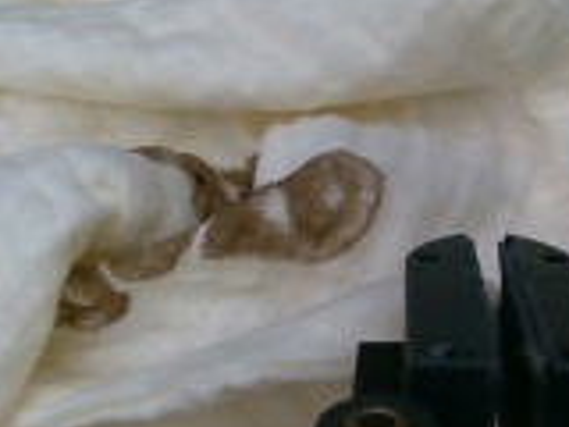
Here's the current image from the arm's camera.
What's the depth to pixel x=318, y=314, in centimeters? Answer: 13.6cm
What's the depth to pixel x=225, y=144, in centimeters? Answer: 17.0cm
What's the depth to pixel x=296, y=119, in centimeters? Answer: 16.6cm
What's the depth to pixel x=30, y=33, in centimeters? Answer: 16.7cm
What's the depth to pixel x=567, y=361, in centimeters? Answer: 7.0cm
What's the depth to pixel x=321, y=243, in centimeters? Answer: 13.8cm
